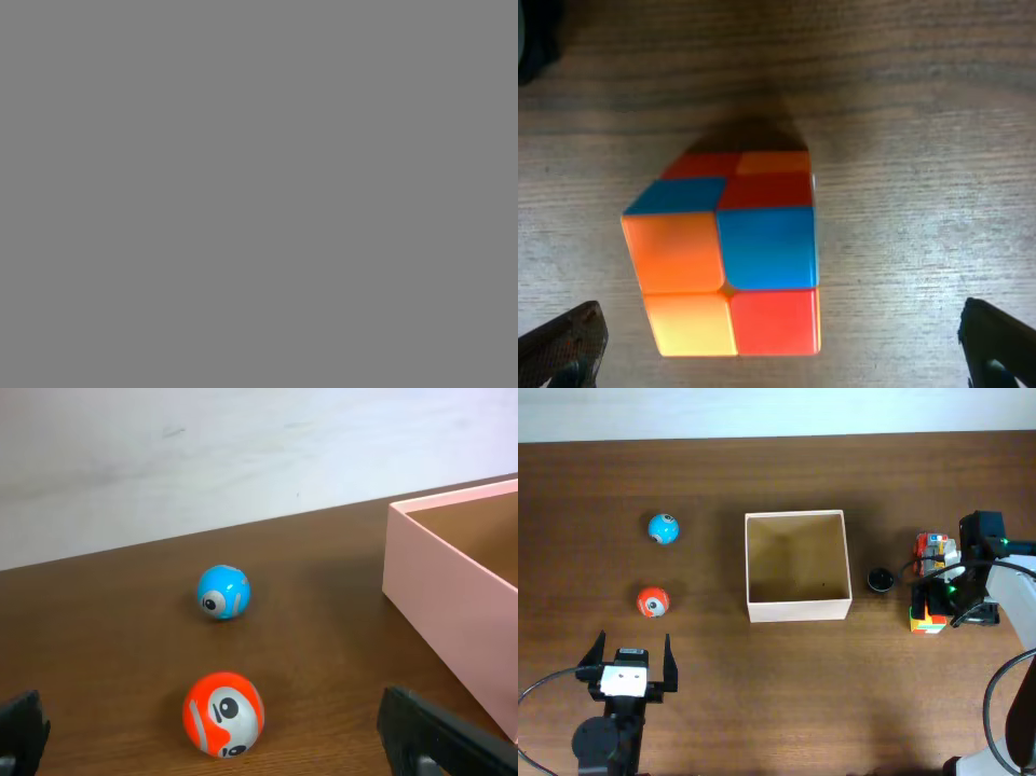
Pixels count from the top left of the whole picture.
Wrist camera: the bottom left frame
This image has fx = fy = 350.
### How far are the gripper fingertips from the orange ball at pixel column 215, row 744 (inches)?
approximately 6.0 in

